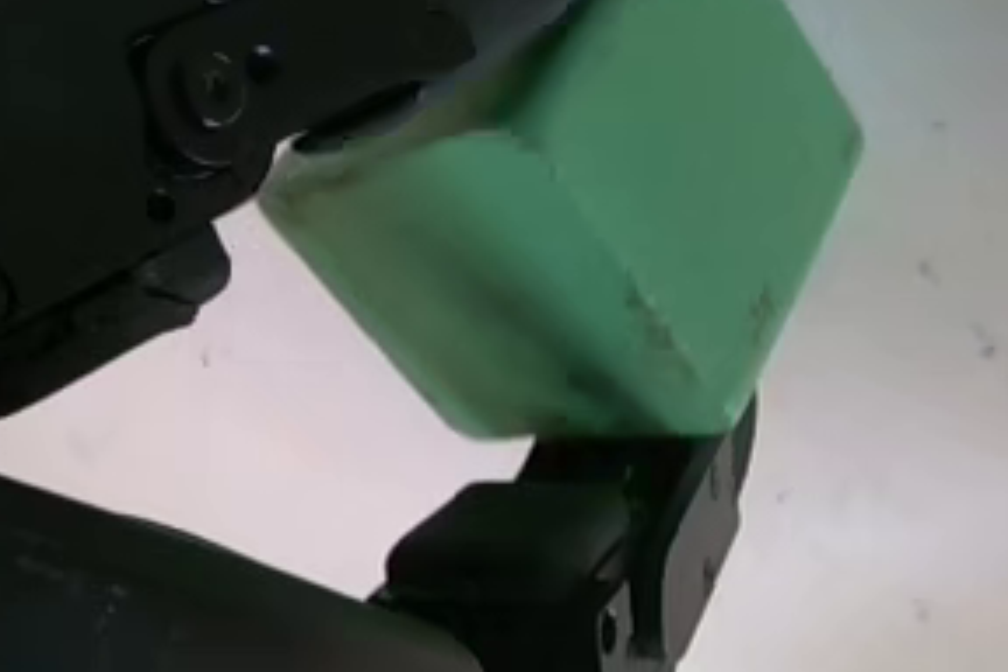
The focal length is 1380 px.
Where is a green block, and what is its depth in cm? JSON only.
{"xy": [649, 162], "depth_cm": 13.9}
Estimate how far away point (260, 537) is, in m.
0.395
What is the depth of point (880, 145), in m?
0.178
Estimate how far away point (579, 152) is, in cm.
13.2
